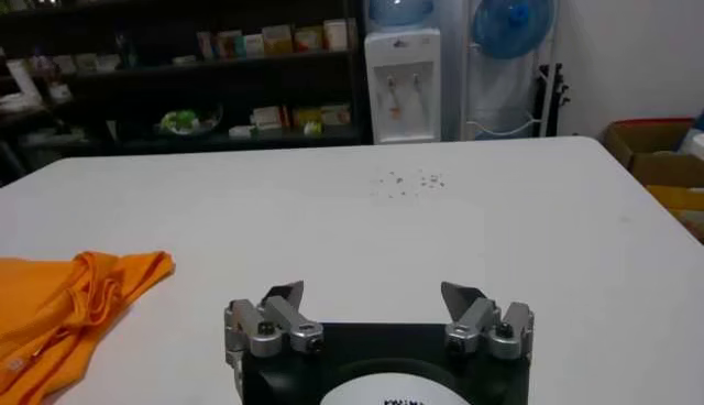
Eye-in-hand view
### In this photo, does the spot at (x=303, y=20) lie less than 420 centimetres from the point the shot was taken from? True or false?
True.

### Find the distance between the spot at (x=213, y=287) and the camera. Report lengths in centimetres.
43.1 centimetres or so.

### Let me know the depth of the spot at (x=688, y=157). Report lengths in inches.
Maybe 56.8 inches.

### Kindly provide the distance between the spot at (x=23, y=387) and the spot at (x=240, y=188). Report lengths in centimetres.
I'd say 38.5 centimetres.

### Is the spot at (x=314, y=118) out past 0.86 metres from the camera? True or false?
True.

